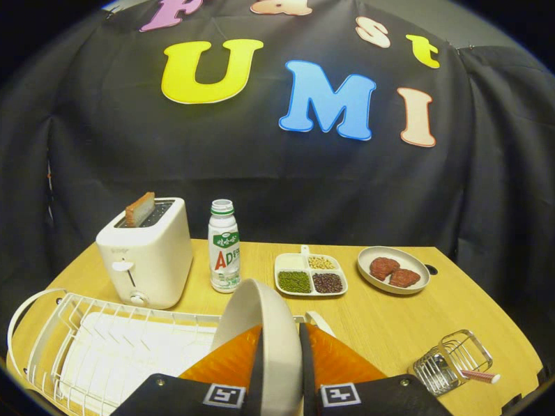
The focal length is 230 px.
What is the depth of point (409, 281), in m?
0.49
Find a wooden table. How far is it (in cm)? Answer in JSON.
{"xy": [392, 319], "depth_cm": 39.0}
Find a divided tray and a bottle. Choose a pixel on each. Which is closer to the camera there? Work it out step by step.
Divided tray: pixel (310, 274), depth ≈ 50.6 cm
Bottle: pixel (224, 246), depth ≈ 36.1 cm
Compare the depths: 36.1 < 50.6
Closer to the camera: bottle
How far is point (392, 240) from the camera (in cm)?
87.4
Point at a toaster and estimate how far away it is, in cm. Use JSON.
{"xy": [146, 253], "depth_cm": 28.0}
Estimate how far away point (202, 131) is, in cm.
58.3
